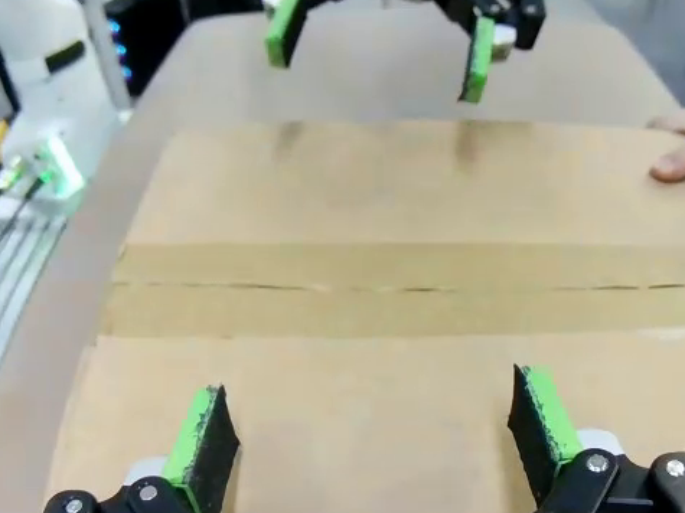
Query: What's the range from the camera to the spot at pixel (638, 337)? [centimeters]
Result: 17.5cm
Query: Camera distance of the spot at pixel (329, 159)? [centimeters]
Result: 25.7cm
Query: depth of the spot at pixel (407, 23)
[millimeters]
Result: 630mm
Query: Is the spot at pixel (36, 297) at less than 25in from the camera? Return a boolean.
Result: true
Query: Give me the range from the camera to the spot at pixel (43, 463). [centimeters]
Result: 25.7cm
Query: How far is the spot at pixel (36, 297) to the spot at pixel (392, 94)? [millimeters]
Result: 369mm
